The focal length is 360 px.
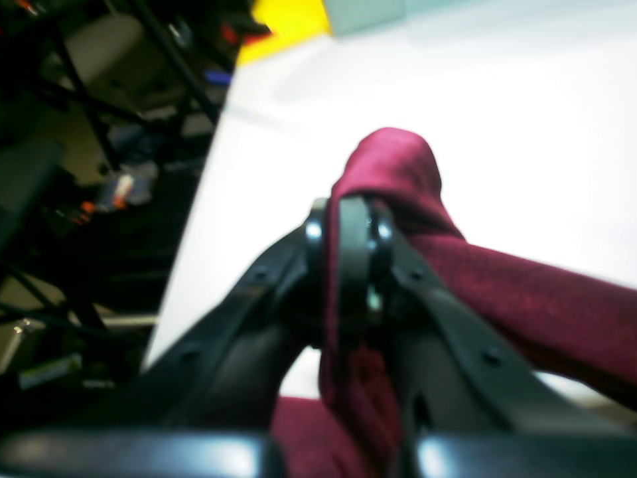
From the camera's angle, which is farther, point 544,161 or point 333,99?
point 333,99

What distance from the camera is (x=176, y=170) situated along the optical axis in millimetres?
913

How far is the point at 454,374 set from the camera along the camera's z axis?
2.46 inches

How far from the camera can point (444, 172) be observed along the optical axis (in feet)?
1.125

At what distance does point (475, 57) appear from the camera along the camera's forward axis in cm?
40.8

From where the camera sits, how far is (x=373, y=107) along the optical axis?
42.4cm

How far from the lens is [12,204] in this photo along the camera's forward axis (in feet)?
1.249

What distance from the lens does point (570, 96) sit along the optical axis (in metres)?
0.335

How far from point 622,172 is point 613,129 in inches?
1.91

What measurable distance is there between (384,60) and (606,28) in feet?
0.788

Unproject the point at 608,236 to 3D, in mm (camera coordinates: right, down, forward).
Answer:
(220, -2, 258)

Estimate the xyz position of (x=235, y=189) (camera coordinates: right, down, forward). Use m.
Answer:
(-0.097, -0.058, 0.432)

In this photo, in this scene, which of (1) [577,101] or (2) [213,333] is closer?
(2) [213,333]

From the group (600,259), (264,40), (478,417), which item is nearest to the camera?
(478,417)

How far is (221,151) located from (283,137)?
0.291ft

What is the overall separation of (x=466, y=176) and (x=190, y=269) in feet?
0.971

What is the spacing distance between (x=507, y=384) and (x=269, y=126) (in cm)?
45.8

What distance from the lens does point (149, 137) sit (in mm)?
1300

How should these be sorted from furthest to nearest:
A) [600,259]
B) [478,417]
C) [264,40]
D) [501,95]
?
[264,40], [501,95], [600,259], [478,417]

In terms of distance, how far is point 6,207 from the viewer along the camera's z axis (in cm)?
38.0

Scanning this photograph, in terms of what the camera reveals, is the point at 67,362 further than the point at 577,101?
Yes

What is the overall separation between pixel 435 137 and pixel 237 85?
0.325 metres

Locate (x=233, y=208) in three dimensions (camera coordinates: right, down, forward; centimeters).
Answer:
(-9.6, -3.5, 41.7)
